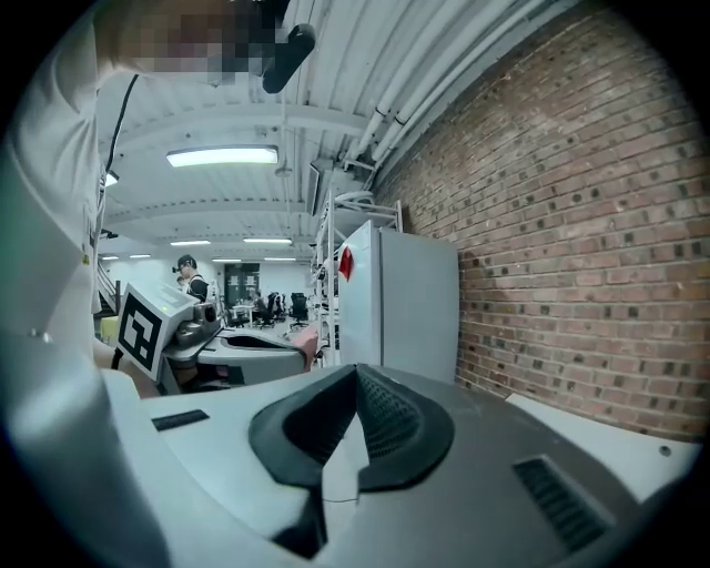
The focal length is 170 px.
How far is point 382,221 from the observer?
1369 mm

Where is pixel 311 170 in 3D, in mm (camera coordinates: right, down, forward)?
(-548, -1311, 1707)

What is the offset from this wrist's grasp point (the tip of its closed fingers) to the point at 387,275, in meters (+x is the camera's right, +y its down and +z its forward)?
(0.127, -0.079, 0.558)

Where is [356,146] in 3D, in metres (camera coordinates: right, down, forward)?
(-0.012, -1.259, 1.306)

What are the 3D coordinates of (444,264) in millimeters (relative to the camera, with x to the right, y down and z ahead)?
(438, -89, 790)

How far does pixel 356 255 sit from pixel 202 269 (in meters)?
5.07

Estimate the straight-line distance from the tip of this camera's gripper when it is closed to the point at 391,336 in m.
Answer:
0.60

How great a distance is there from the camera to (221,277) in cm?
378.8

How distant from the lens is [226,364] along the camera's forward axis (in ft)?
0.38

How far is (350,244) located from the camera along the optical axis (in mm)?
837

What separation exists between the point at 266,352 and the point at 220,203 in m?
3.61

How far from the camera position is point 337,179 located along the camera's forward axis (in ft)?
5.86

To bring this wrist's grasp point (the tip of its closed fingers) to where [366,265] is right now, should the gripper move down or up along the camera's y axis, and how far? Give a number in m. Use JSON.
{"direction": "up", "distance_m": 0.119}

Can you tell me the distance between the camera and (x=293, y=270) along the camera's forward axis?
4444 mm

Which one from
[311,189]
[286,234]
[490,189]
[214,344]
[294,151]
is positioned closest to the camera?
[214,344]

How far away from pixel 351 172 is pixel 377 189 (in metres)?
0.39

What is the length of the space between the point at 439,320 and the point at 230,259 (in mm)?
4749

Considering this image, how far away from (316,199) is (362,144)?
4.165 feet

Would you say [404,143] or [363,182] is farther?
[363,182]

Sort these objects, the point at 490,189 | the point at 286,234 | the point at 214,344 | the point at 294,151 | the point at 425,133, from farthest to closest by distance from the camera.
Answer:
the point at 286,234 > the point at 294,151 > the point at 425,133 > the point at 490,189 > the point at 214,344

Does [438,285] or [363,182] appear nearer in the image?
[438,285]

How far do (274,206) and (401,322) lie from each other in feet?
10.08

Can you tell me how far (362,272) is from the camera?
706 millimetres

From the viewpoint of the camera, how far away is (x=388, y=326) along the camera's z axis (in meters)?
0.66

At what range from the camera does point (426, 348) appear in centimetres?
73.3

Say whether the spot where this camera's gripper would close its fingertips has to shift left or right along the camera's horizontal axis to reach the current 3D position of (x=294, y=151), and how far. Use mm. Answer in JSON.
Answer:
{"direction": "left", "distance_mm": 755}

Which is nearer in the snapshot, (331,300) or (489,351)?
(489,351)
